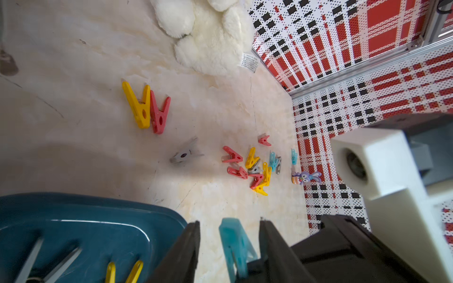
Query: The light blue clothespin near x=239, y=251 stays put; if you carried the yellow clothespin near x=140, y=108 there, would you move it right or left across the image?
Result: right
Query: Which way, up or down in the image, would the grey clothespin near x=184, y=154 have to slide to end up at the light blue clothespin near x=239, y=251?
Result: down
Query: If the yellow clothespin near x=140, y=108 is your reference, is the light blue clothespin near x=239, y=251 up or down in this image?
Result: down
Query: Would the fingertips end up short of the grey clothespin near x=184, y=154 if the gripper moved forward exactly 300mm?
Result: Nope.
Query: Based on the image, should the gripper go left or right to retreat from the grey clothespin near x=184, y=154?
Result: right
Query: Is a 280mm forward movement of the gripper going to overshoot the yellow clothespin near x=140, y=108 with the fingertips?
Result: Yep.
